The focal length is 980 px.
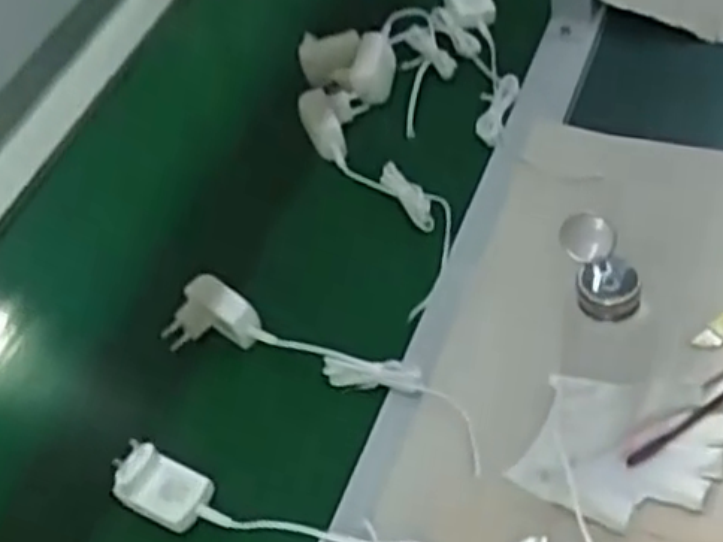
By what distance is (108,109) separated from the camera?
1222mm

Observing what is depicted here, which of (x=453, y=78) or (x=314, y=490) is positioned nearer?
(x=314, y=490)

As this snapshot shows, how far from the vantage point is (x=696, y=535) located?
610 mm

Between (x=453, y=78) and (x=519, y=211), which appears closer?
(x=519, y=211)

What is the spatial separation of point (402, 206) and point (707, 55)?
0.339 meters

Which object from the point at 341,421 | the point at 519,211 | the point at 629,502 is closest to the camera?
the point at 629,502

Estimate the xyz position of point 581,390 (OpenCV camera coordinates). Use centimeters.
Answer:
(14.3, 7.8, 62.6)

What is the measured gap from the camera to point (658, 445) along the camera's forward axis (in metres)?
0.638

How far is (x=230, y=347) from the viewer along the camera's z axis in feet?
2.594

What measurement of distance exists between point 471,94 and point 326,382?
1.071ft

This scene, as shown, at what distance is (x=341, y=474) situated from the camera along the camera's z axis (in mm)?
756

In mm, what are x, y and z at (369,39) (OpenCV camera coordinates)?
(10, -215, 936)

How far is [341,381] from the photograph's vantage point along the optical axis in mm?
744

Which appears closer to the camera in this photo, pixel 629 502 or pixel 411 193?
pixel 629 502

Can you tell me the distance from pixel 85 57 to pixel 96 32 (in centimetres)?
3.5

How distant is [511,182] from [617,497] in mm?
311

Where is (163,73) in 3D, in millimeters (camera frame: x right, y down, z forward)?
(-229, -231, 1220)

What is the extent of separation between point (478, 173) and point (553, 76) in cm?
13.5

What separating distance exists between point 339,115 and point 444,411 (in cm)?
32.3

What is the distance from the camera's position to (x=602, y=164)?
0.839m

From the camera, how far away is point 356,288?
0.969 m

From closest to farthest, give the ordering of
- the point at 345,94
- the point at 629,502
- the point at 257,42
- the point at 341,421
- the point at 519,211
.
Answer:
the point at 629,502
the point at 341,421
the point at 519,211
the point at 345,94
the point at 257,42

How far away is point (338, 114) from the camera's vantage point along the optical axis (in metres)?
0.903
